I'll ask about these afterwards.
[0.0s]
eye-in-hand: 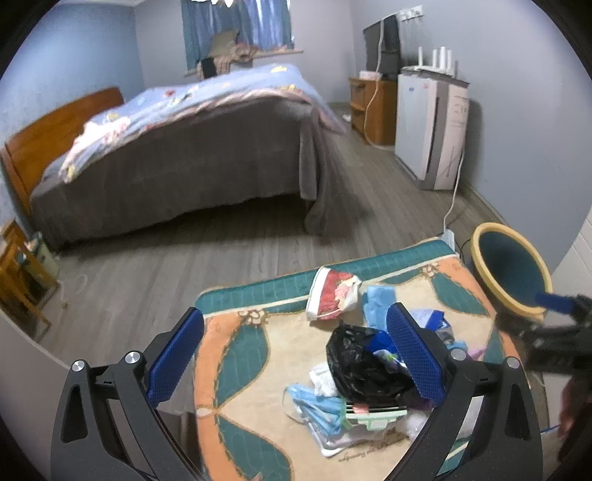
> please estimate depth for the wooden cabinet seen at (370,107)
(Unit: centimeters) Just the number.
130.0
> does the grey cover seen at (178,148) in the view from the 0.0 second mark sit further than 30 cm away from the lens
yes
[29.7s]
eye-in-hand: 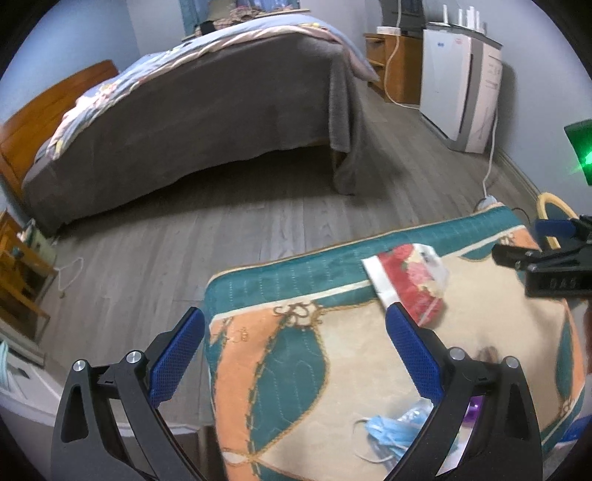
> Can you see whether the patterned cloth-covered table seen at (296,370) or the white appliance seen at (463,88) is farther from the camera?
white appliance
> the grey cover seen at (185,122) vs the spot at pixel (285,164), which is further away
spot at pixel (285,164)
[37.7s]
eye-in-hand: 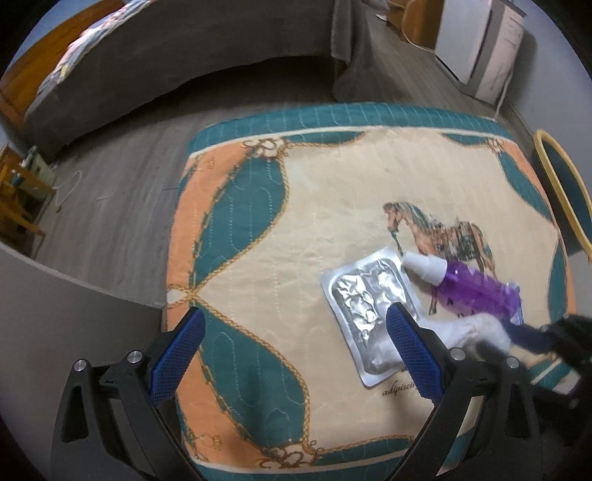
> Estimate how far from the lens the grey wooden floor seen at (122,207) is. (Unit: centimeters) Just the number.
52.9
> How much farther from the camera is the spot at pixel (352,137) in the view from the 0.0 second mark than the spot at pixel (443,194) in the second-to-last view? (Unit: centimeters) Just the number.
101.7
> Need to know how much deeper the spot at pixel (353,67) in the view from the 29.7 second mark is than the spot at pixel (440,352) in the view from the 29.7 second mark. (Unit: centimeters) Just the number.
42.8
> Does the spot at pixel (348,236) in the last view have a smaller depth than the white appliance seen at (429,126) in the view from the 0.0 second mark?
yes
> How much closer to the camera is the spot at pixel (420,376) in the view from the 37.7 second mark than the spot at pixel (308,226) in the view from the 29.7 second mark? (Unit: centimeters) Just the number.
55.6
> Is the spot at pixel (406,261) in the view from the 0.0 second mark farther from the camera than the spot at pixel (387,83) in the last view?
no
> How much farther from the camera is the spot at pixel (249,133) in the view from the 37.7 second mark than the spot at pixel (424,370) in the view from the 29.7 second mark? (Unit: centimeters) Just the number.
17.0
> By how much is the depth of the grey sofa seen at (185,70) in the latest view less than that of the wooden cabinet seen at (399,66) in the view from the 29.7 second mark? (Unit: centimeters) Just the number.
46.3
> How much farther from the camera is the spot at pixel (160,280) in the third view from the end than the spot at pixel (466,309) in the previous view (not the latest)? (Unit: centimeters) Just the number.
52.8
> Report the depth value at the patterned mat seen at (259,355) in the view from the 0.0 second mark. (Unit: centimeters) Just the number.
30.7
